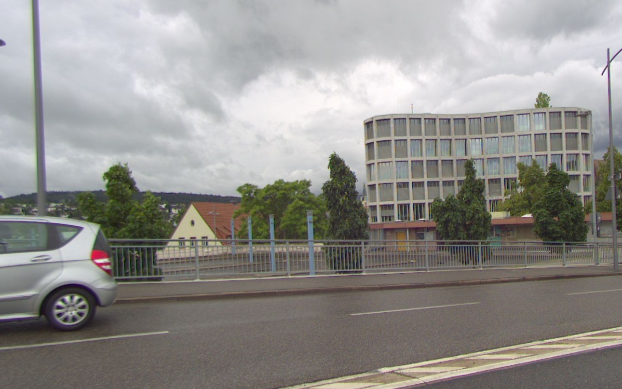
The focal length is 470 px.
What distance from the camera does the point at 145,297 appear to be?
7533 millimetres

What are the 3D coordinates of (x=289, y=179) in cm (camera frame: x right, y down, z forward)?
(-255, -170, 6012)

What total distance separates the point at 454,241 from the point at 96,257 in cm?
1207

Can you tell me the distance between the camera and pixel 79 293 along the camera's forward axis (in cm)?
717

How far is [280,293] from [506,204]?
1997 inches

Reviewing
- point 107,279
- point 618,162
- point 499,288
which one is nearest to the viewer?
point 107,279

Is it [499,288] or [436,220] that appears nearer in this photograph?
[499,288]

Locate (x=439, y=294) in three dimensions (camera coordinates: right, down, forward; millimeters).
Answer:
(2873, 2161, 10306)

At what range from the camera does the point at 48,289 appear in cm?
706

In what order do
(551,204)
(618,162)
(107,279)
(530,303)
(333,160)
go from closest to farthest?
(107,279) < (530,303) < (333,160) < (551,204) < (618,162)

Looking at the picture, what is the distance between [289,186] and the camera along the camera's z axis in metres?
56.8

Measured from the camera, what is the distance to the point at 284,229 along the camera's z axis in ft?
217

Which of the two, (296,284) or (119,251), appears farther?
(296,284)

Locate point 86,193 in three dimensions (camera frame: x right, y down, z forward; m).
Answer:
(-5.57, 0.00, 12.78)

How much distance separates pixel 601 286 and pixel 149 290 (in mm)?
10357

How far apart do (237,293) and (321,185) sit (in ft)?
18.1

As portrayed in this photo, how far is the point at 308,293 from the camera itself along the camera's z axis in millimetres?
10701

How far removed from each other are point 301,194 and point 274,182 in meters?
3.40

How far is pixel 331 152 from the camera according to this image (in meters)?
15.7

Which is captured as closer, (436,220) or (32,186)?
(32,186)

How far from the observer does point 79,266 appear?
7227 mm

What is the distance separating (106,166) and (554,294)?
11.3m

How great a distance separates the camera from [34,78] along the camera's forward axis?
32.4 ft
